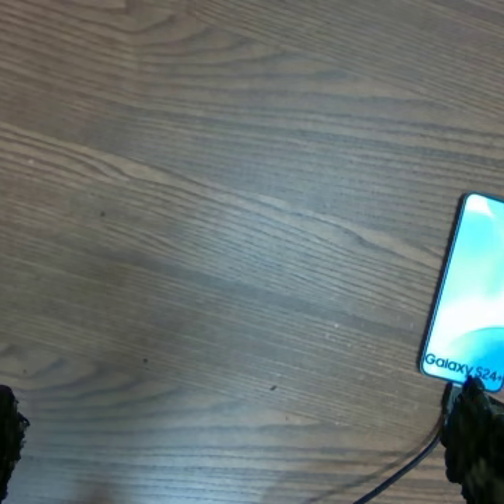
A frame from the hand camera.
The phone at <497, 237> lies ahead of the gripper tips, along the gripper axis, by 27.7 cm.
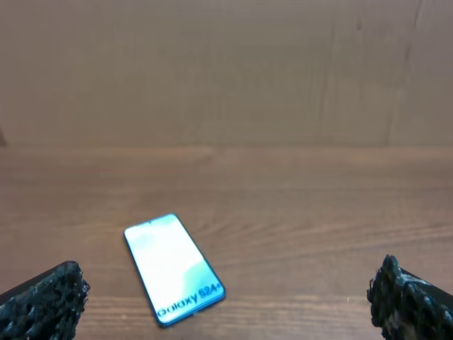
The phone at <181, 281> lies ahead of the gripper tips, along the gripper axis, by 17.5 cm.
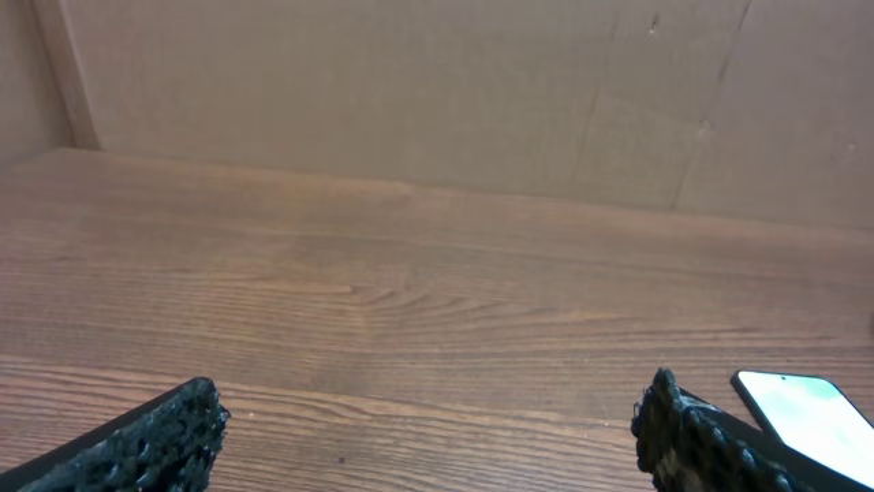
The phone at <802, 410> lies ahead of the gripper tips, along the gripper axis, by 15.8 cm.
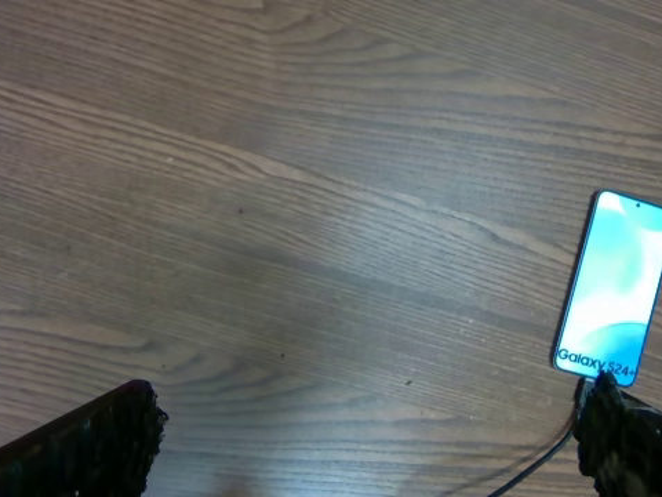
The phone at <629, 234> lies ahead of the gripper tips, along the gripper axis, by 27.7 cm.
